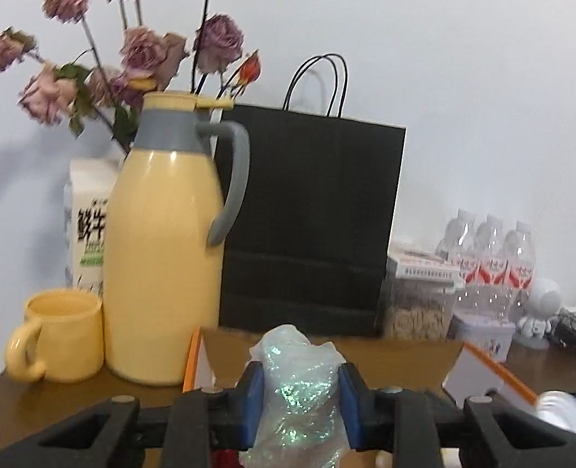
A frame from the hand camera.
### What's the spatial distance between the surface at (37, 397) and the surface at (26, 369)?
About 32 millimetres

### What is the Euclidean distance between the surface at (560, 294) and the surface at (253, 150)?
About 609 millimetres

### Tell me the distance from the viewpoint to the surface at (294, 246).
About 563 millimetres

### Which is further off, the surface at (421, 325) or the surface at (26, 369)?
The surface at (421, 325)

